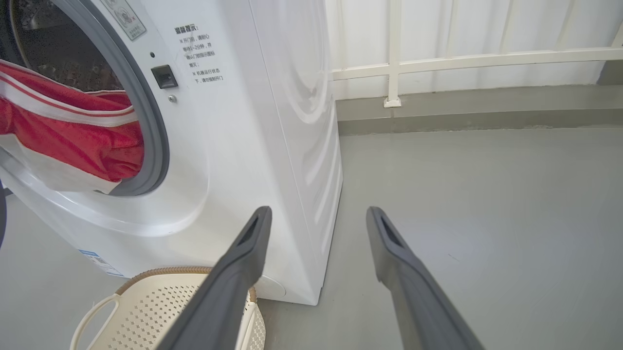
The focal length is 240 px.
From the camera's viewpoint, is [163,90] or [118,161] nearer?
[163,90]

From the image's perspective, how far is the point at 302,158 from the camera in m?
0.372

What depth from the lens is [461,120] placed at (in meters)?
0.941

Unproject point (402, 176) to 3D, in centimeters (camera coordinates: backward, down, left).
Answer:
(-80.7, -6.7, -30.9)

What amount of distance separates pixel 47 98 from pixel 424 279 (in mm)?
402

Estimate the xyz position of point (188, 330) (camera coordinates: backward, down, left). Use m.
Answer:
(-0.056, 0.032, 0.029)

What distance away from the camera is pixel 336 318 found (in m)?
0.485

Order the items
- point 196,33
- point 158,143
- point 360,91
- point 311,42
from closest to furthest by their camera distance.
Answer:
1. point 196,33
2. point 158,143
3. point 311,42
4. point 360,91

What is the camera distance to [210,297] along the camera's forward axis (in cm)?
6.5

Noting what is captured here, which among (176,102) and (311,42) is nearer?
(176,102)

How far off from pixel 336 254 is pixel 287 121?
394 millimetres

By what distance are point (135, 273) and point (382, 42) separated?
47.28 inches

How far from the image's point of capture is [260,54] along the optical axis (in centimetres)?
23.5

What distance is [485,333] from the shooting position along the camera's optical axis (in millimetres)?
415

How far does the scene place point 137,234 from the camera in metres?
0.436

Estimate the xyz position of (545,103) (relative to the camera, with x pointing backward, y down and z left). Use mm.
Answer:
(-879, -358, -904)

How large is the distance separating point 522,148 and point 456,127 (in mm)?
241

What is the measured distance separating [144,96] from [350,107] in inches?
40.53

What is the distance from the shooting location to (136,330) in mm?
466

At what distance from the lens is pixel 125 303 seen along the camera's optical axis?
449 mm

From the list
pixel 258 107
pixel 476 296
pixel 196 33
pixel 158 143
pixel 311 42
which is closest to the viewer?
pixel 196 33

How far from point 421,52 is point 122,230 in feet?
3.961
